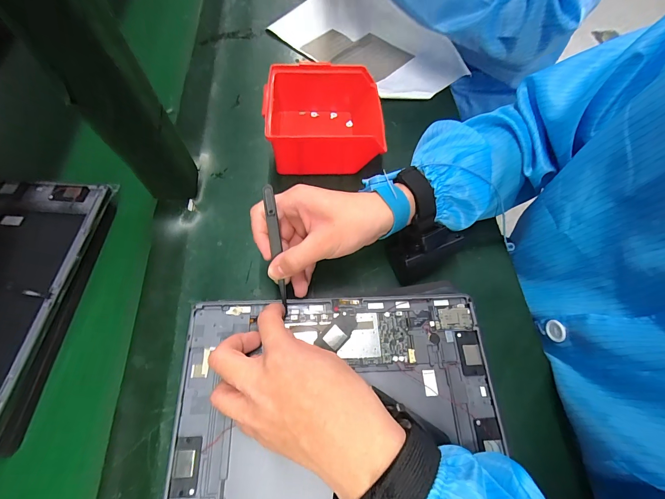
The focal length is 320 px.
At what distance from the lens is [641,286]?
9.66 inches

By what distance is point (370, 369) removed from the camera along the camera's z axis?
272 millimetres

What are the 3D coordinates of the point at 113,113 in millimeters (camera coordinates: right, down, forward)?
(-177, -110, 256)

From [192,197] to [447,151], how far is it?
27.8 cm

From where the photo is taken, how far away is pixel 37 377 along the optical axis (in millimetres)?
276

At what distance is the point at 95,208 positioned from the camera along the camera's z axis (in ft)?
1.12

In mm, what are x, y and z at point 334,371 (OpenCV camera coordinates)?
(1, 78, 202)

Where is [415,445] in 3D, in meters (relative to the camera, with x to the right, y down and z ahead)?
(0.047, 0.110, 0.179)

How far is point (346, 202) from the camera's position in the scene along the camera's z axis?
0.27 metres

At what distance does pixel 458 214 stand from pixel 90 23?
1.053 ft

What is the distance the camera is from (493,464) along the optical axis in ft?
0.67

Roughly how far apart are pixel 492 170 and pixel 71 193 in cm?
44.8

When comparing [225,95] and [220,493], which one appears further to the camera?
[225,95]

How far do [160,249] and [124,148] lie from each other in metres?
0.10

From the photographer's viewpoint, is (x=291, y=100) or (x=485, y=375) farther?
(x=291, y=100)

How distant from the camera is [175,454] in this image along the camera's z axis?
0.774ft

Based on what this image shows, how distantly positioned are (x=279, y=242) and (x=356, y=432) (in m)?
0.16

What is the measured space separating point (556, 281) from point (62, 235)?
0.52m

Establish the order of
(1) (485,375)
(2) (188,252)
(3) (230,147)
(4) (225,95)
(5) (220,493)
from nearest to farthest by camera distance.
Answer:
(5) (220,493) < (1) (485,375) < (2) (188,252) < (3) (230,147) < (4) (225,95)

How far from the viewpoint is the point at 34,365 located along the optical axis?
276 mm

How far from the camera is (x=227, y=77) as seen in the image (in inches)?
18.33

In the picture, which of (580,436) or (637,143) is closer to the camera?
(637,143)

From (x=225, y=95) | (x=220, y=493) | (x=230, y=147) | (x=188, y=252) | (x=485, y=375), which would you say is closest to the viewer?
(x=220, y=493)
